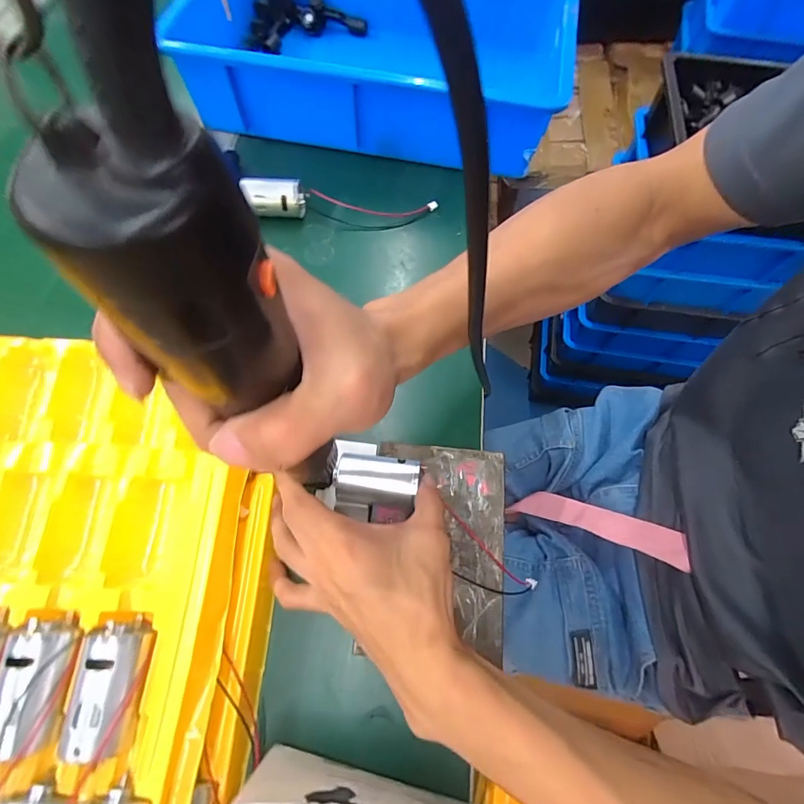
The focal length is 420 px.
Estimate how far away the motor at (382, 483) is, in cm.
30.4
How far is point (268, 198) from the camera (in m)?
0.409
